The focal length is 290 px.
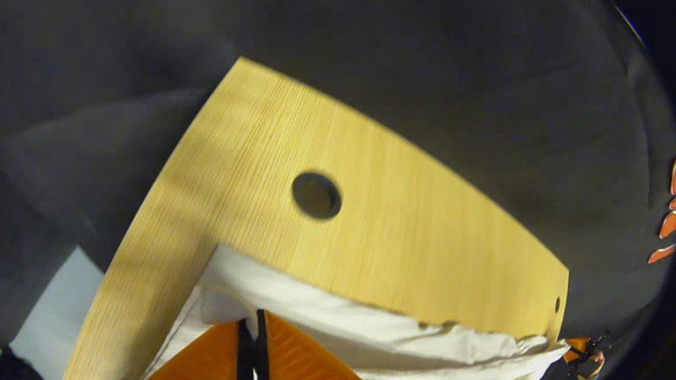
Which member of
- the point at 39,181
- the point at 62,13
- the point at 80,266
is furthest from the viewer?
the point at 80,266

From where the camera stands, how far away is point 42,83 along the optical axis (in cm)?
15.5

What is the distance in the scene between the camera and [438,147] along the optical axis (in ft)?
1.334

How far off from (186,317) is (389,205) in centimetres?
24.5

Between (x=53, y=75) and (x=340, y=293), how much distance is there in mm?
390

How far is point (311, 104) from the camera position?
333 mm

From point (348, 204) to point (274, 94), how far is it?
0.165m

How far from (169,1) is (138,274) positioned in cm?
29.7

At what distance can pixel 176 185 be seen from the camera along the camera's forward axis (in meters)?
0.208

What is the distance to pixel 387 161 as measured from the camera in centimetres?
35.7

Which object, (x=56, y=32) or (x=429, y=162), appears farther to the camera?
(x=429, y=162)

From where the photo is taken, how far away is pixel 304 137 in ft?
0.996

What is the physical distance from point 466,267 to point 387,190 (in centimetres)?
17.9

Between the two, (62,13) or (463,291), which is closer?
(62,13)

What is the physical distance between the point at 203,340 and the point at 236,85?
29.1 cm

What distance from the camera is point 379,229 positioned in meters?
0.304

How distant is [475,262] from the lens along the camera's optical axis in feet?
1.254

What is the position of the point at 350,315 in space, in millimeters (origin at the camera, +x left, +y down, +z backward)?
(-18, 129, -243)

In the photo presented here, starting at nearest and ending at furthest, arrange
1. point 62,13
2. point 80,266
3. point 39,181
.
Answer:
point 62,13 → point 39,181 → point 80,266

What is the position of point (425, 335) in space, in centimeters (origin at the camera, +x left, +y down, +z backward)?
(-11.5, 18.6, -28.5)

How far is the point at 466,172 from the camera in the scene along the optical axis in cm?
43.6

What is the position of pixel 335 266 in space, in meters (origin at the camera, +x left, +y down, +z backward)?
(-0.001, 0.079, -0.257)
